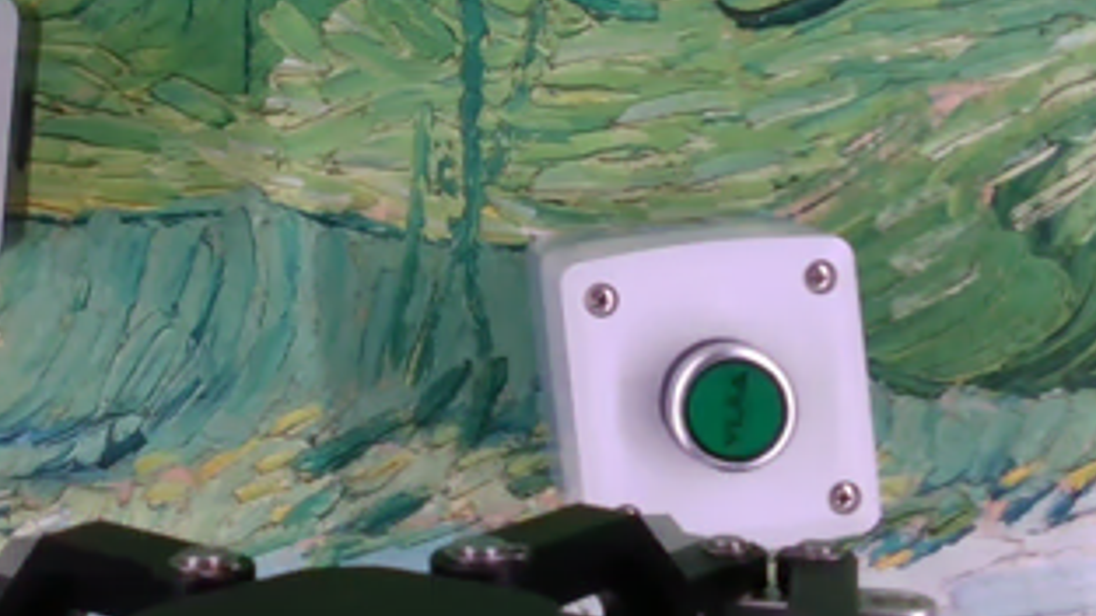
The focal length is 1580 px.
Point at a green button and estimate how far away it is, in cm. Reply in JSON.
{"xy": [733, 400], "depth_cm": 36.6}
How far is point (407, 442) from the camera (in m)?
0.450
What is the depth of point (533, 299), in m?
0.443
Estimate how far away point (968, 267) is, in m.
0.451
